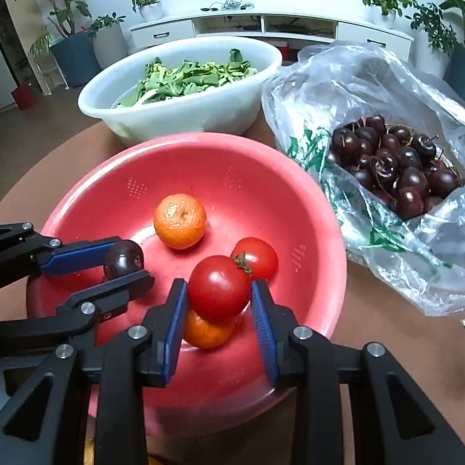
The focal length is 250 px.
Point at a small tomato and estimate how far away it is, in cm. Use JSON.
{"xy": [260, 256], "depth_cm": 15.1}
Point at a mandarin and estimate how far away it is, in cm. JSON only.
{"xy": [180, 221], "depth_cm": 17.0}
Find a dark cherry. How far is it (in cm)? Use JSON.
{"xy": [124, 258], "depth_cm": 14.0}
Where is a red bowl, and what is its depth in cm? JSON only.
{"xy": [299, 201], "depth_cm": 14.0}
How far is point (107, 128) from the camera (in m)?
0.33
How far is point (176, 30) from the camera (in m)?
1.37
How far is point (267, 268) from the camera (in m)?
0.15
